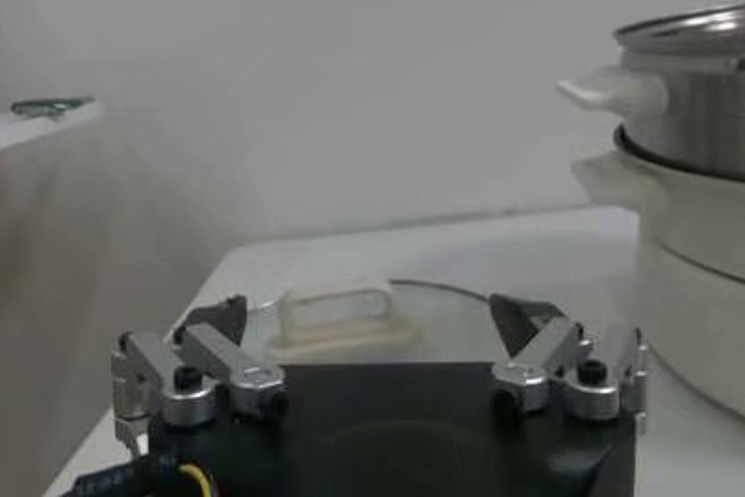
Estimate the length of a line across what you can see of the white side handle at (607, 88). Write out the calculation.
Real size ≈ 6.4 cm
Edges: (565, 80), (665, 101)
Apparent size = √((665 - 565)² + (101 - 80)²) = 102 px
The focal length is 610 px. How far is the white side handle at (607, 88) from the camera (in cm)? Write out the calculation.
Depth = focal length · real size / apparent size = 610 · 6.4 / 102 = 38.3 cm
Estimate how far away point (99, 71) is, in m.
0.767
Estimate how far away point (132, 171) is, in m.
0.792
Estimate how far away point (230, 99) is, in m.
0.753
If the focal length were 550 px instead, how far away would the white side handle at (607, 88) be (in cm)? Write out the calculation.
Depth = focal length · real size / apparent size = 550 · 6.4 / 102 = 34.5 cm
